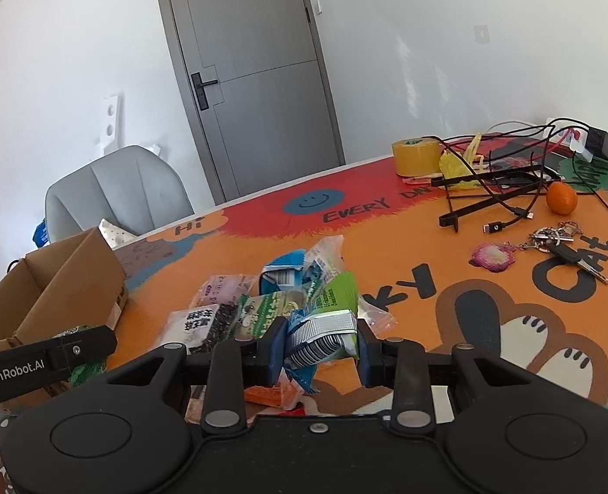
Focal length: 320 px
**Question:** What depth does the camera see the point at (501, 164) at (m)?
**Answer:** 0.424 m

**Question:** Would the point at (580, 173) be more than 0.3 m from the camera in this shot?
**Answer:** Yep

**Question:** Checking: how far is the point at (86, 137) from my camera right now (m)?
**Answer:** 1.557 m

